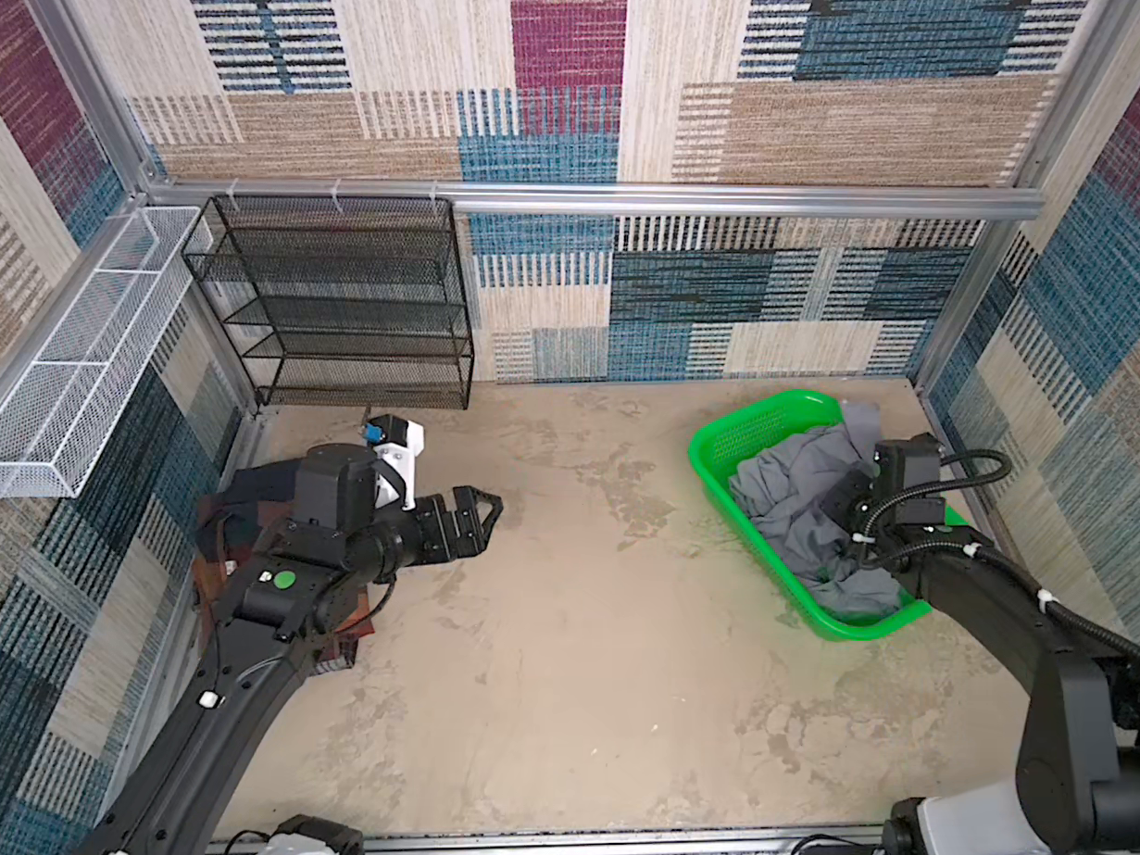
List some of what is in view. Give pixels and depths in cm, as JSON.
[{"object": "black wire shelf rack", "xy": [386, 322], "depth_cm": 116.8}]
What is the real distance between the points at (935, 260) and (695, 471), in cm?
52.0
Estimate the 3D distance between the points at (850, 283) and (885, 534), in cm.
57.6
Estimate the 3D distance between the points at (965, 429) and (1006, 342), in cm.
16.9
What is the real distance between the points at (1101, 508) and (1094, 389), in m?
0.148
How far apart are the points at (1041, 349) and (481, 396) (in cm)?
84.7
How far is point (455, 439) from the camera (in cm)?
117.9
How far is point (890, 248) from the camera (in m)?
1.078
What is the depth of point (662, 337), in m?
1.213
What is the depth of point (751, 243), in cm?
107.2
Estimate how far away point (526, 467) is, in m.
1.136
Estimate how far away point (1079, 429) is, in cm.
90.7
